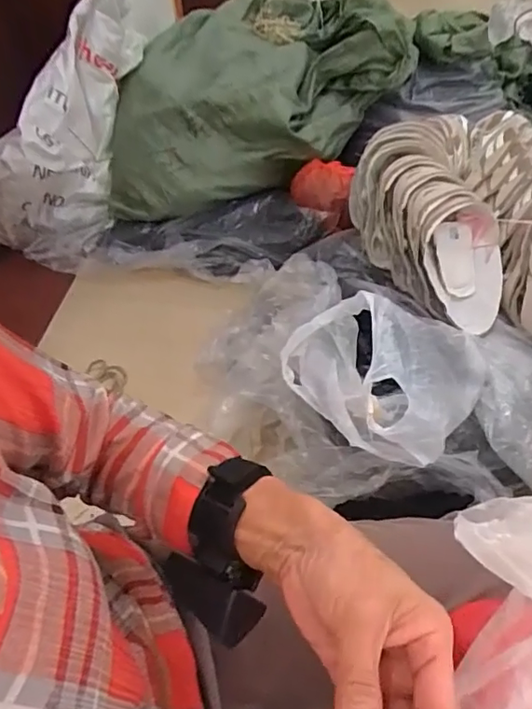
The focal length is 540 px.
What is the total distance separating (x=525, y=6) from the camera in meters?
1.601

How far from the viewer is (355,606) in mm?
254

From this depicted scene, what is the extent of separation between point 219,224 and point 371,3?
26.40 inches

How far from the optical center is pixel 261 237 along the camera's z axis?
1264 mm

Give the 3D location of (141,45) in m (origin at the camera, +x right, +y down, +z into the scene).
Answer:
(-0.313, -0.782, 1.364)

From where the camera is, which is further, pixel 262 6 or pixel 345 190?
pixel 262 6

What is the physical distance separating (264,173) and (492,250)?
581 millimetres

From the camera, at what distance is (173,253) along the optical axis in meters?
1.348

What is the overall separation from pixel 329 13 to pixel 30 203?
2.929 ft

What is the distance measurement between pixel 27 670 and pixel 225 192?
1.212 metres

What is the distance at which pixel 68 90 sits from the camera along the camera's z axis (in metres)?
1.218

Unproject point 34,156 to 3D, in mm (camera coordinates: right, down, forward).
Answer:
(-496, -428, 1176)

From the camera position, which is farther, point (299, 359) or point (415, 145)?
point (415, 145)

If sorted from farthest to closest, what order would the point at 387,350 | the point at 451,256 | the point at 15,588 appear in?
the point at 451,256 → the point at 387,350 → the point at 15,588

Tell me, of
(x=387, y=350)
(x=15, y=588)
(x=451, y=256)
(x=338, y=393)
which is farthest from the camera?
(x=451, y=256)

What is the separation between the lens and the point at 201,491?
33.8cm

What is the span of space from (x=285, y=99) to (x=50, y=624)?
4.553 ft

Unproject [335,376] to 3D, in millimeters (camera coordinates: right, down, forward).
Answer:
(110, 33, 827)

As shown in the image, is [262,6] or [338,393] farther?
[262,6]

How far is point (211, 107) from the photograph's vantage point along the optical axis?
1.303 metres

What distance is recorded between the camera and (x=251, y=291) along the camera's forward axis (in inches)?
49.56

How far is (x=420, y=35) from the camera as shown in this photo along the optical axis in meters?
1.332

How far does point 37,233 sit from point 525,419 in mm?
1169
